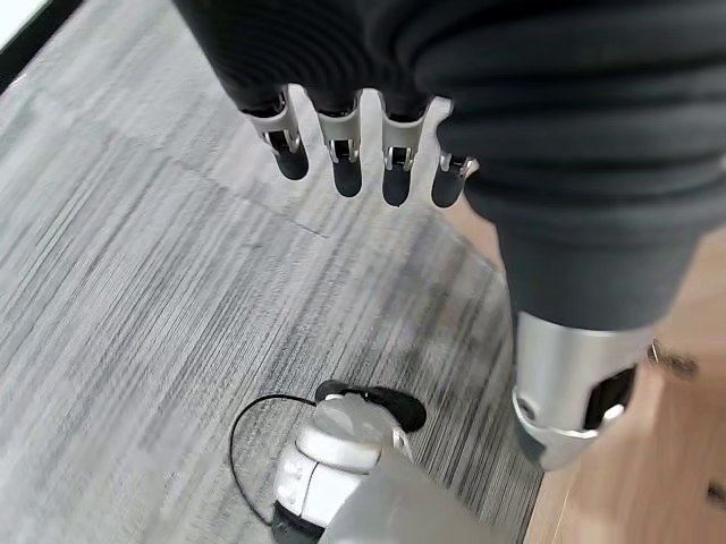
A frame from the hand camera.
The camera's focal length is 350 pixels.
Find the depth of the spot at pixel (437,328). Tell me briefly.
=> Around 25.2 inches.
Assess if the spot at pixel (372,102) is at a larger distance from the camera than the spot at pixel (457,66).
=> yes
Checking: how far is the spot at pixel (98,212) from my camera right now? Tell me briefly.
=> Roughly 24.7 inches from the viewpoint.
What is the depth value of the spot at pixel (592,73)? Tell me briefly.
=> 1.7 inches or so.
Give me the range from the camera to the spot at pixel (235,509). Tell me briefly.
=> 22.1 inches.
